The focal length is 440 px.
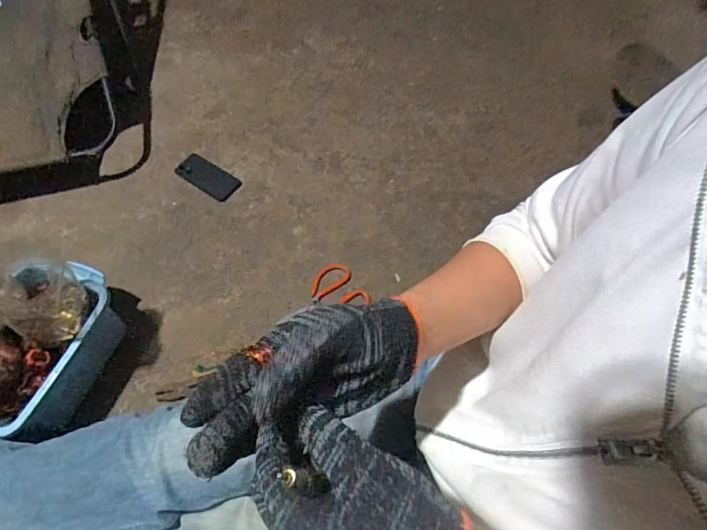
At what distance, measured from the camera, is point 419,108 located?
46.25 inches

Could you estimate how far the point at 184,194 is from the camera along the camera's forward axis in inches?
38.10

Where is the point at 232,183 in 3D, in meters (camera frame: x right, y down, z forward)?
(-0.281, -0.189, 0.987)

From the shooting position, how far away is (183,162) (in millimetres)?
992

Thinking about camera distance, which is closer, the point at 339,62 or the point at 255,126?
the point at 255,126

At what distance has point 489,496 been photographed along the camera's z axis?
0.32 m

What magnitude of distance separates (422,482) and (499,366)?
16.8cm

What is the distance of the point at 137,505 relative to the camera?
53.7 cm

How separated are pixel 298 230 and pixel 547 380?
28.61 inches

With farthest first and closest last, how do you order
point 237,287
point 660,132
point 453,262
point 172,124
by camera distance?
point 172,124 > point 237,287 > point 453,262 > point 660,132

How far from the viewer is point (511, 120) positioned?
3.862ft

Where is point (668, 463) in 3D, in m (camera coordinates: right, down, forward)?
(0.156, 0.098, 0.234)

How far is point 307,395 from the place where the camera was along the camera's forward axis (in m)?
0.27

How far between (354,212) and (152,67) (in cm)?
67.7

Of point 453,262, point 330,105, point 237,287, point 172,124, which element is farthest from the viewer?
point 330,105

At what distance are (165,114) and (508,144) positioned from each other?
895mm

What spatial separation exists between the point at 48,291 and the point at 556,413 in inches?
28.59

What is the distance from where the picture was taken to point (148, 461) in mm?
518

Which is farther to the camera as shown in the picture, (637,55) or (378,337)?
(637,55)

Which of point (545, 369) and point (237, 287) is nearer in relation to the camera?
point (545, 369)

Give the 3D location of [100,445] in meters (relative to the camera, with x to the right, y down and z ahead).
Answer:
(-0.322, 0.228, 0.549)

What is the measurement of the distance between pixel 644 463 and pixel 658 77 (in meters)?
1.26

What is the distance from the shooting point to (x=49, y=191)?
36.79 inches
